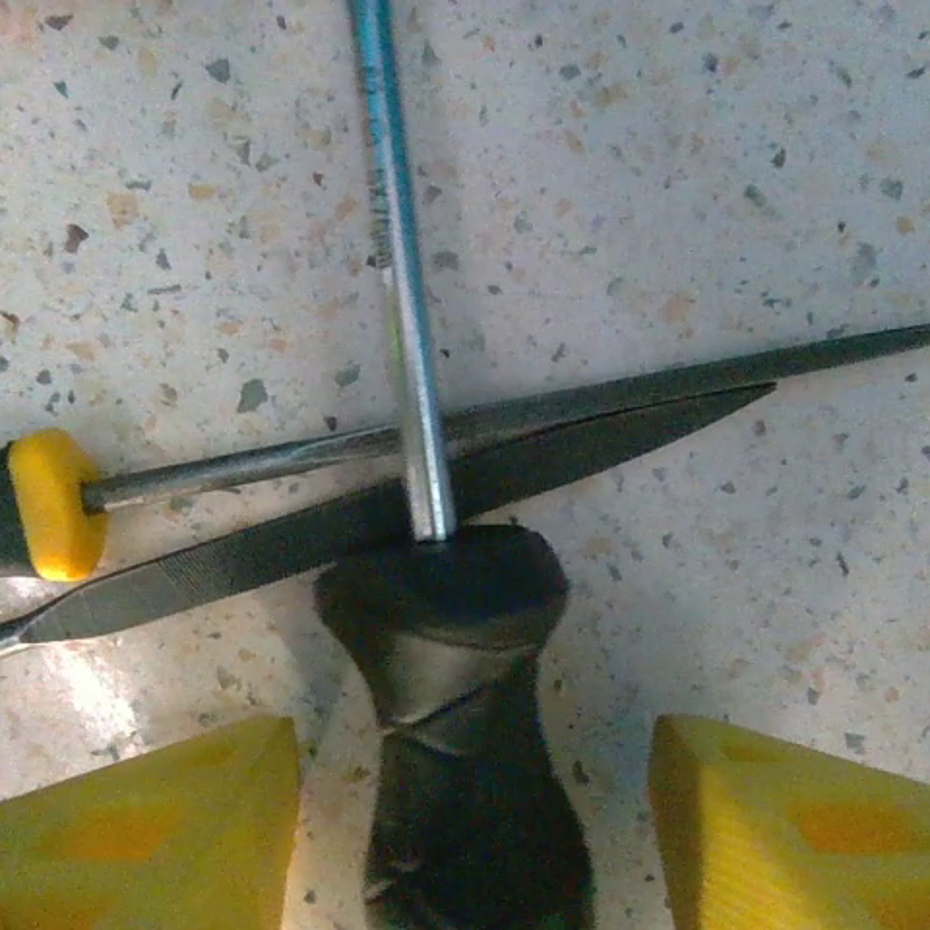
> Teleop check: in the wrist view, should I jog up or down to line up with the tapered file at pixel (229, 555), and how far? Answer in a sentence.
Jog 2.3 centimeters up.
> Do we move right or left to line up with the tapered file at pixel (229, 555)? Tell me briefly.
Looks like left.
> How far to go forward till I'm level with the tapered file at pixel (229, 555)? Tell me briefly.
Still 0.9 centimeters.
